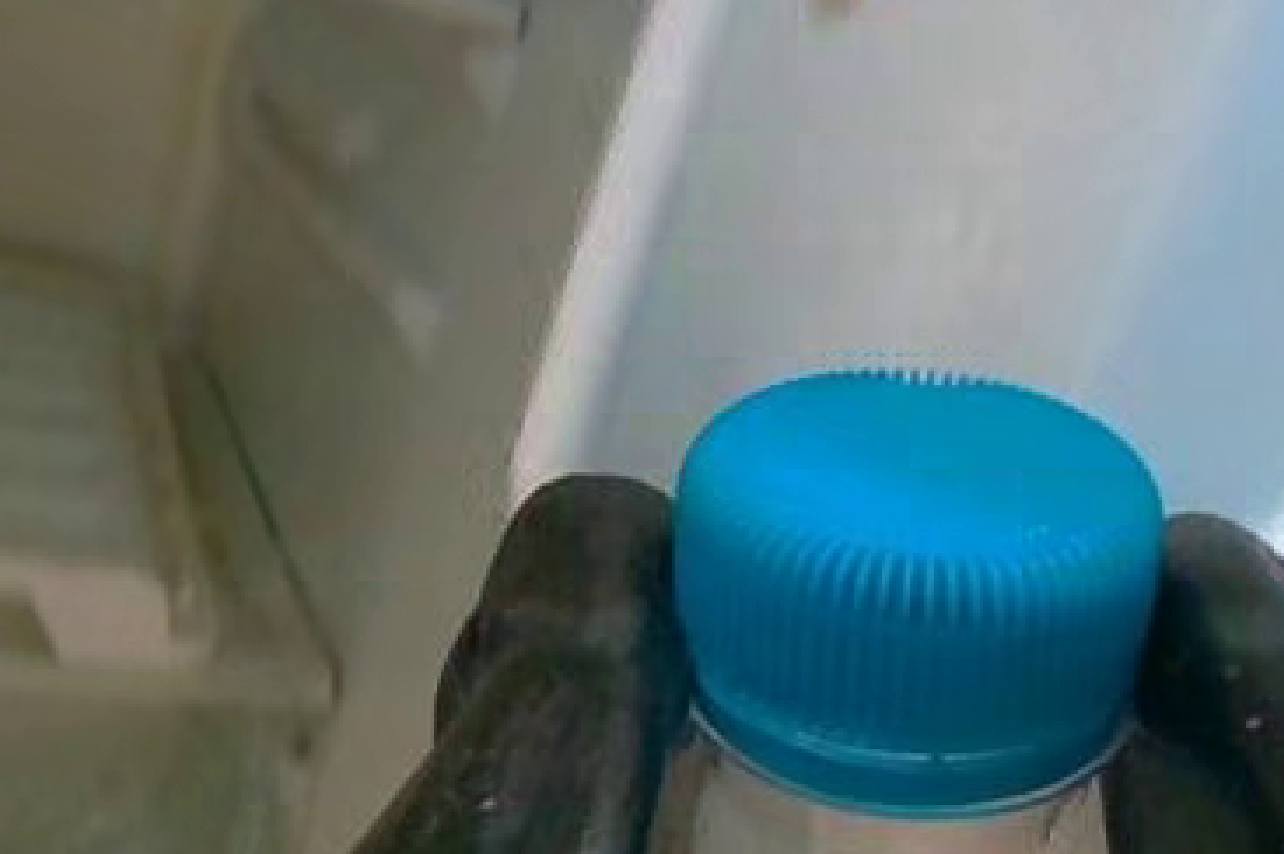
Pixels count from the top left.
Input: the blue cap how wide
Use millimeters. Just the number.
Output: 28
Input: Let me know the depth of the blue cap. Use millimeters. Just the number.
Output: 76
